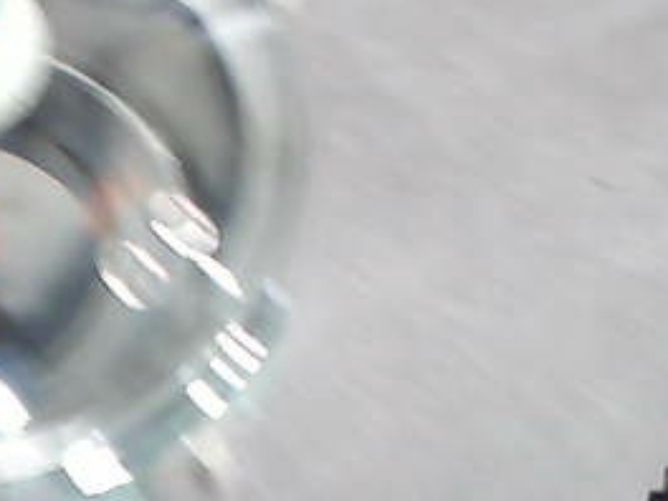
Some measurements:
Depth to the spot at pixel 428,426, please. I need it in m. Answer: 0.487
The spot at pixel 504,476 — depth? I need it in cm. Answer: 48.4
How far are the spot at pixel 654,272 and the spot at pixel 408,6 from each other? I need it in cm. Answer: 18.3
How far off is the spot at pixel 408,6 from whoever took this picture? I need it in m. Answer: 0.600
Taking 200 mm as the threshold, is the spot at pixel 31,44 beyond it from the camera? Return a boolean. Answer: True
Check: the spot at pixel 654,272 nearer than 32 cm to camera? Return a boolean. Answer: False
